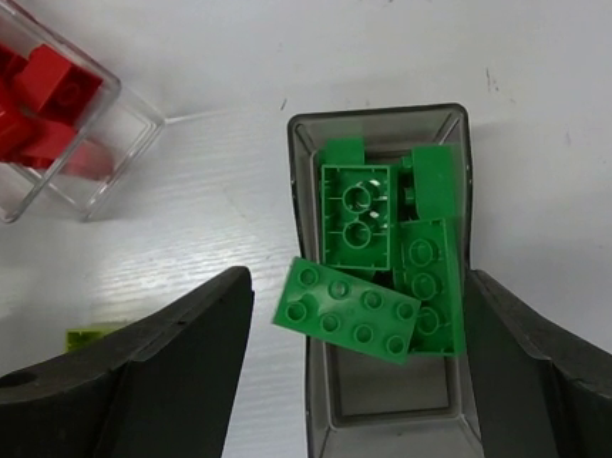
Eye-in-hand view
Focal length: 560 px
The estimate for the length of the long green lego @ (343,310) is 6.1 cm.
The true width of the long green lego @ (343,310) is 3.0 cm.
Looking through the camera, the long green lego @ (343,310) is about 25.1 cm away.
